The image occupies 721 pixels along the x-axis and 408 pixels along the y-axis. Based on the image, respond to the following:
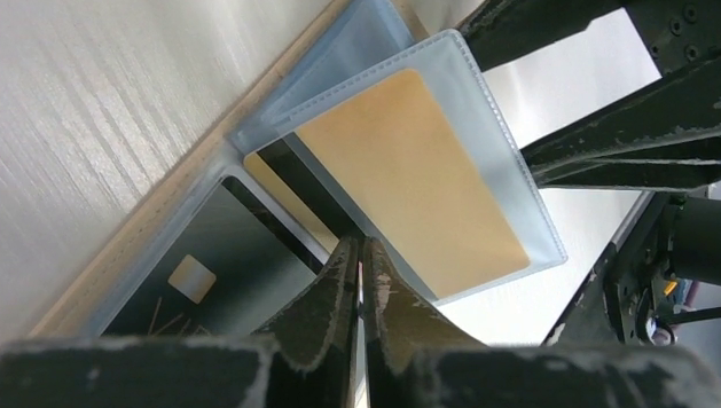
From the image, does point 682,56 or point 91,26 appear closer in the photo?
point 91,26

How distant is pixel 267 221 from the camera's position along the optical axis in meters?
0.141

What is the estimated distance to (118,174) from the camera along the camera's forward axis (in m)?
0.119

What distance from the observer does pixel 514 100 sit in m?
0.229

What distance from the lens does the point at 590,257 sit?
307 mm

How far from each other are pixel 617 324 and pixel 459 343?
0.311m

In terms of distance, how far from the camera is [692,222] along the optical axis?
1.147ft

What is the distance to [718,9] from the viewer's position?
0.431ft

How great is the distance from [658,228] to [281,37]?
1.072 feet

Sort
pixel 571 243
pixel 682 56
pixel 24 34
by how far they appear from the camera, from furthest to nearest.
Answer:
pixel 571 243 > pixel 682 56 > pixel 24 34

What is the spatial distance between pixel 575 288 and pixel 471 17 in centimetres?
20.7

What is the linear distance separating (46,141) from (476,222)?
110 millimetres

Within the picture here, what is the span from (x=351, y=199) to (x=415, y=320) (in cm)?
6.3

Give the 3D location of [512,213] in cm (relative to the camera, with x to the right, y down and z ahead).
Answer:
(4.3, 0.3, 14.1)

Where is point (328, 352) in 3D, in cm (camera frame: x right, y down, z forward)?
(-0.4, 2.0, 6.8)

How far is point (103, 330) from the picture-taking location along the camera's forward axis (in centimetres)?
11.4

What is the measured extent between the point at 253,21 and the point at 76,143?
0.186 ft

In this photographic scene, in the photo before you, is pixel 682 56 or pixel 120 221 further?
pixel 682 56

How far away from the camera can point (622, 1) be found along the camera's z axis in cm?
15.8

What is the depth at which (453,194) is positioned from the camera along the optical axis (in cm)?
13.8

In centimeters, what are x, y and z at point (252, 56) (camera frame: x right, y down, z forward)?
(-3.0, -4.1, 13.8)

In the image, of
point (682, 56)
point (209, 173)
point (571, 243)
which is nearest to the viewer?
point (209, 173)

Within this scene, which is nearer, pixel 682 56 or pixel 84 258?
pixel 84 258
